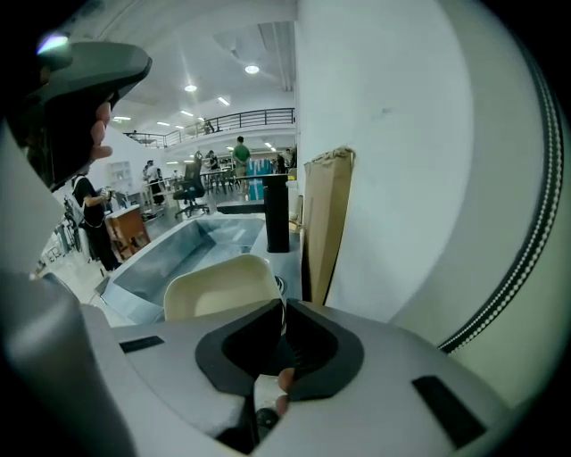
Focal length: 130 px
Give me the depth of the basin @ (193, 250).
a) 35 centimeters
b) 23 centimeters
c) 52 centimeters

c) 52 centimeters

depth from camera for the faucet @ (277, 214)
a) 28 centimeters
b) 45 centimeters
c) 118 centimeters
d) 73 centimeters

a) 28 centimeters

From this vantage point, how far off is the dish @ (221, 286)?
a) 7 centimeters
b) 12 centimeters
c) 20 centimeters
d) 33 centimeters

b) 12 centimeters

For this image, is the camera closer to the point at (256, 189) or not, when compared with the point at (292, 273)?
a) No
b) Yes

a) No

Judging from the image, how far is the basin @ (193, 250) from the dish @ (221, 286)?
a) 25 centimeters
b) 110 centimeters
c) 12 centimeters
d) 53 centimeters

d) 53 centimeters

